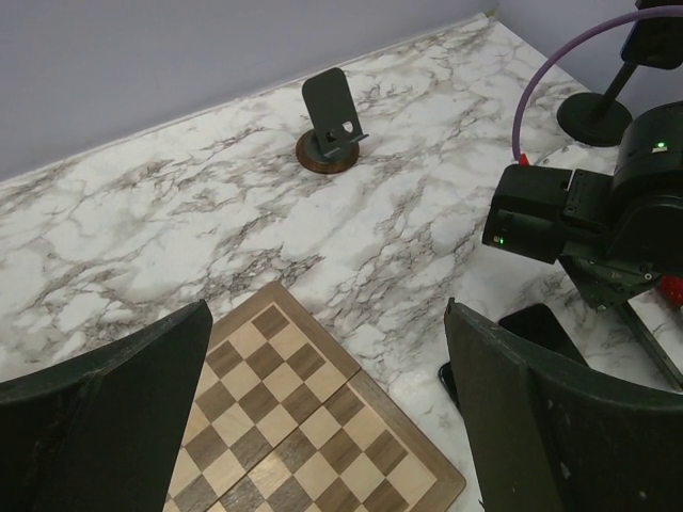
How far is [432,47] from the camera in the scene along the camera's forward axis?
0.762m

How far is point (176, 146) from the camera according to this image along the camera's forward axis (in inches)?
24.54

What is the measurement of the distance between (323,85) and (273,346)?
32.7 centimetres

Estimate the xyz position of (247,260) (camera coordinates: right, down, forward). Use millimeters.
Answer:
(-122, 0, 525)

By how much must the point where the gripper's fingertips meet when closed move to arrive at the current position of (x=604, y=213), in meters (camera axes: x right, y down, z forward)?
(0.183, -0.051, 0.131)

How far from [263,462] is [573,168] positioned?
22.60 inches

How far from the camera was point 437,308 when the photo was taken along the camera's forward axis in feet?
1.624

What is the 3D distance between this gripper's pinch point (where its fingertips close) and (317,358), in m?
0.300

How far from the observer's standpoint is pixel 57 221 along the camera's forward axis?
55.1 centimetres

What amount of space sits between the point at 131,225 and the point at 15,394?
53.2 centimetres

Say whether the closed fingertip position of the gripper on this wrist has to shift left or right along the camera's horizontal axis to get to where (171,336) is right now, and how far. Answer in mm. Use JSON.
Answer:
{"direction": "left", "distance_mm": 42}

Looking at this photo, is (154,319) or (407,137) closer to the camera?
(154,319)

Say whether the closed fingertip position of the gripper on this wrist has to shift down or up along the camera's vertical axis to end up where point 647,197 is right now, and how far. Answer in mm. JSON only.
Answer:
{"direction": "up", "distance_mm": 55}

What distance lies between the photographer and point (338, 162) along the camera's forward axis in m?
0.596

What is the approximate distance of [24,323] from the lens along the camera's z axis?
0.476 m

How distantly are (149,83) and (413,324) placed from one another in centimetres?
50.2

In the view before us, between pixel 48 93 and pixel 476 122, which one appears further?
pixel 476 122

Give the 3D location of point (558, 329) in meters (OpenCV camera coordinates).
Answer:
(0.244, 0.077, 0.473)

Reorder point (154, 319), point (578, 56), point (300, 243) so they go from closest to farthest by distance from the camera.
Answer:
point (154, 319) < point (300, 243) < point (578, 56)

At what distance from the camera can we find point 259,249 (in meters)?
0.533

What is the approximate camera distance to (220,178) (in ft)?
1.944

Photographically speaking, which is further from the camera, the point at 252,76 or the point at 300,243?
the point at 252,76

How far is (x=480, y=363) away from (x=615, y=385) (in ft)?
0.127

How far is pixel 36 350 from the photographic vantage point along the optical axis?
461 mm

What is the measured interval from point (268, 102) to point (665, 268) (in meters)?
0.585

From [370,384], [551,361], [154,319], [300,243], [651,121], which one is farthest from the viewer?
[300,243]

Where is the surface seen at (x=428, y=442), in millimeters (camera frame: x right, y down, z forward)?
(80, 173, 397)
